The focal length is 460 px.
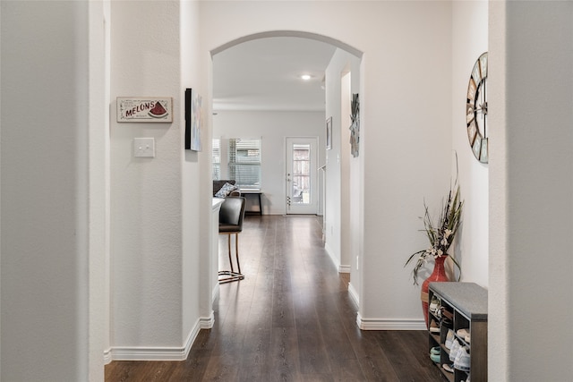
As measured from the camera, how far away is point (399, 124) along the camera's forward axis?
3.19m

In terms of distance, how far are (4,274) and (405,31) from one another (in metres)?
2.80

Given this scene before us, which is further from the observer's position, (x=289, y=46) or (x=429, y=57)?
(x=289, y=46)

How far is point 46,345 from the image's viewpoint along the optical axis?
140 cm

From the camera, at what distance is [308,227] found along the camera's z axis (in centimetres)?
888

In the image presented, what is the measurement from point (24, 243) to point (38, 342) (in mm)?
302

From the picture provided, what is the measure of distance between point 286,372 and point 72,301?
4.76 feet

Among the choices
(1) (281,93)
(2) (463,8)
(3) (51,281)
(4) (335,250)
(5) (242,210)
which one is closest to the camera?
(3) (51,281)

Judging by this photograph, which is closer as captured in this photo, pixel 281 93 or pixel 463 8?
pixel 463 8

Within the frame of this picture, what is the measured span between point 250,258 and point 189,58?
11.1ft

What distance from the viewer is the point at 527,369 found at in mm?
1507

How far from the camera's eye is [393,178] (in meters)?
3.19

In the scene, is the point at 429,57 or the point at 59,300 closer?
the point at 59,300

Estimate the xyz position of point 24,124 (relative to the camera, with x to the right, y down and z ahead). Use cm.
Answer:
(-79, -20, 139)

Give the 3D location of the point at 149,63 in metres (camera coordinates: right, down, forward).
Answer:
(-0.79, -0.74, 2.65)

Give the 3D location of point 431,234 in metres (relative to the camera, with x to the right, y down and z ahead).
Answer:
(0.99, 0.30, 3.14)

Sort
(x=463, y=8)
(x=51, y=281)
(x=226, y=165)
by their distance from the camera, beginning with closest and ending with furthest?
(x=51, y=281), (x=463, y=8), (x=226, y=165)

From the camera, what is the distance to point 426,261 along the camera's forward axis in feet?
10.6

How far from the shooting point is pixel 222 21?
315 cm

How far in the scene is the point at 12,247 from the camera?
140cm

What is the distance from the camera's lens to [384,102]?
3178 mm

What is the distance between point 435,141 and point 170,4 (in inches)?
75.9

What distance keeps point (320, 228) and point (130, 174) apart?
6.37 metres
